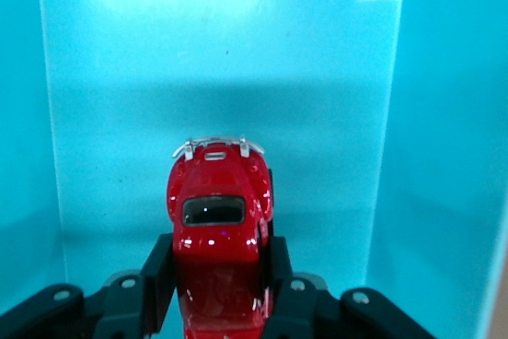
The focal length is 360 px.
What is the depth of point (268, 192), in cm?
15.7
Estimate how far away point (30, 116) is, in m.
0.197
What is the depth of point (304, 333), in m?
0.089
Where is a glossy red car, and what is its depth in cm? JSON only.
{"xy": [219, 219], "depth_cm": 13.7}
